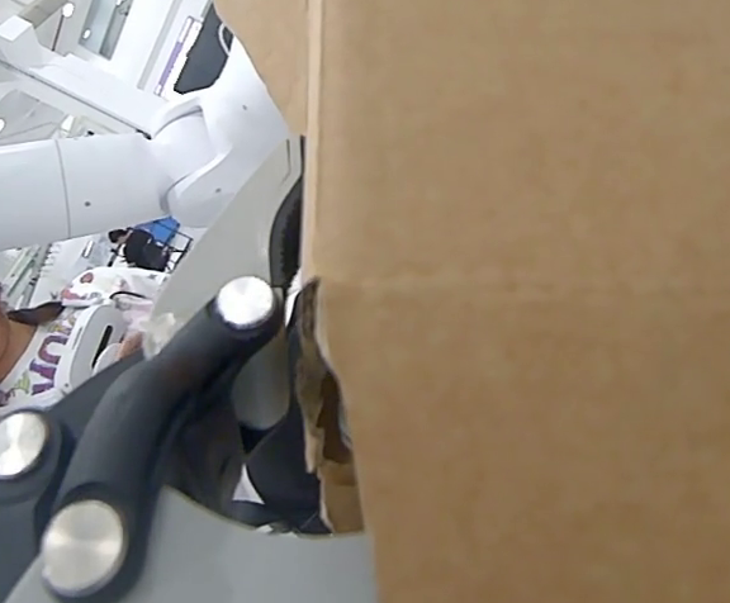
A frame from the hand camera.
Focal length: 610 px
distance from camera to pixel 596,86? 3.3 inches.
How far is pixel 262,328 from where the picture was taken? 3.3 inches.
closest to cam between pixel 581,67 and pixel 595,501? Pixel 595,501.
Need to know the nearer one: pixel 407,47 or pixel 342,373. Pixel 342,373.
